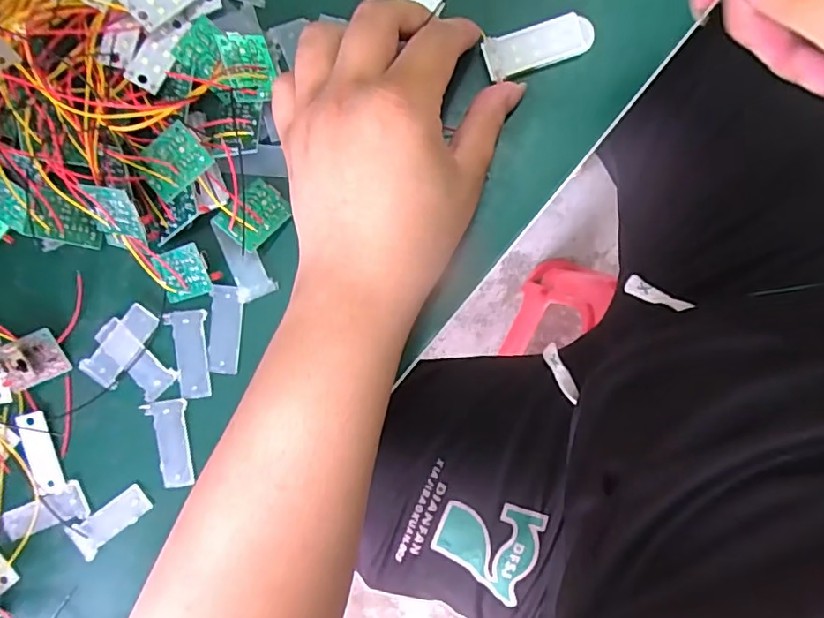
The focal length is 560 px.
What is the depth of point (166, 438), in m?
0.306
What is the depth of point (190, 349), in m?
0.302
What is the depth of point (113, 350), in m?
0.301
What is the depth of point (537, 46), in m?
0.286
